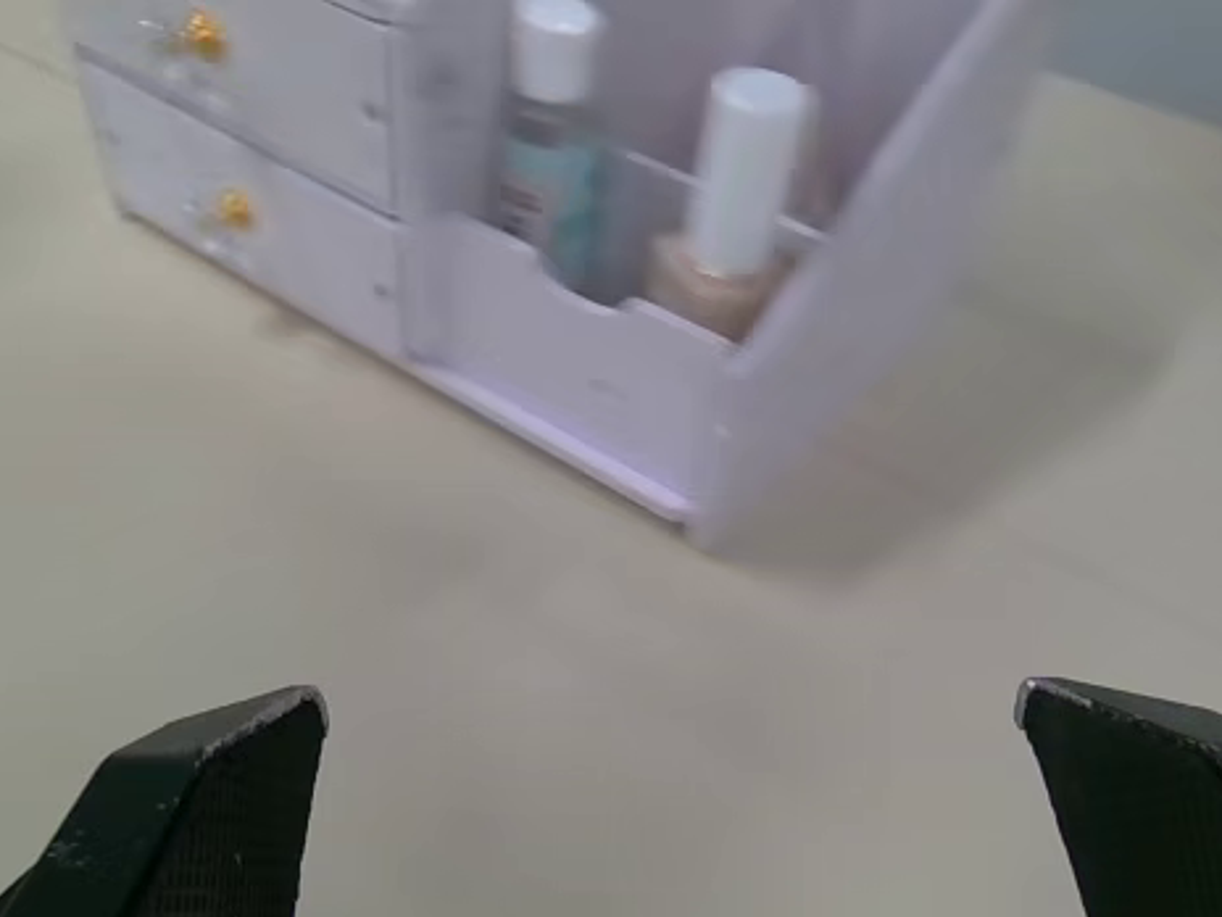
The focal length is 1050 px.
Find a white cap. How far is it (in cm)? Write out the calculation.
Pixel: (757, 111)
Opposite edges: (699, 164), (790, 182)
Span in pixels = √((790 - 699)² + (182 - 164)²) = 93 px
Physical span ≈ 2.2 cm
Distance = focal length · physical span / span in pixels = 1050 · 2.2 / 93 = 24.8 cm
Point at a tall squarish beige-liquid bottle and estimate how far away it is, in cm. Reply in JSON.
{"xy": [717, 275], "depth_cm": 27.0}
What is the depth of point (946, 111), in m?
0.278
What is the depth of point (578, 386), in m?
0.303
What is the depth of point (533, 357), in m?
0.307
